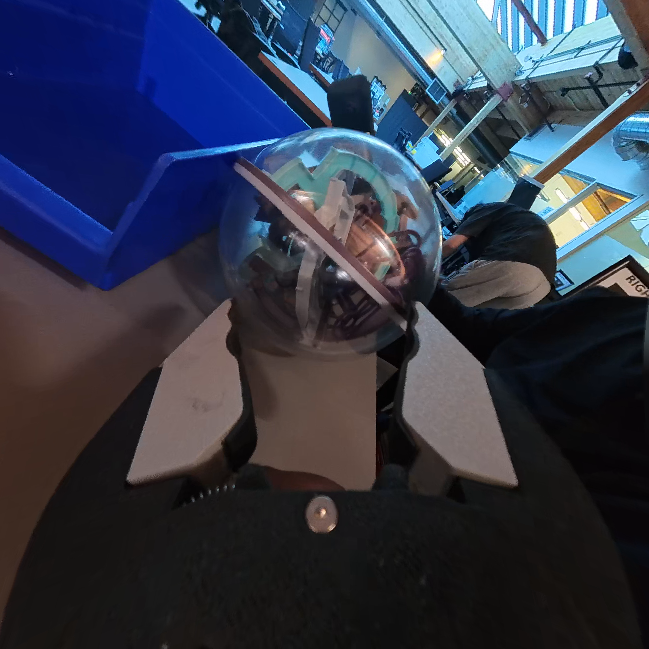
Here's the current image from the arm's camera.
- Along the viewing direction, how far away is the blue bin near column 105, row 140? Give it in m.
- Roughly 0.243 meters.
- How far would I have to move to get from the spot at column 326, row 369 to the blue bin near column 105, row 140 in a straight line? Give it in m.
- approx 0.285 meters
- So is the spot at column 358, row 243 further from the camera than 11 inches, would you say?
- No
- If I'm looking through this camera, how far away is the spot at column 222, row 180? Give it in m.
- 0.182 meters from the camera.
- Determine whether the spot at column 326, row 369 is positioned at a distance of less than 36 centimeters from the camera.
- Yes
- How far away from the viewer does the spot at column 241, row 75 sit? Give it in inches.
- Close to 12.0 inches.
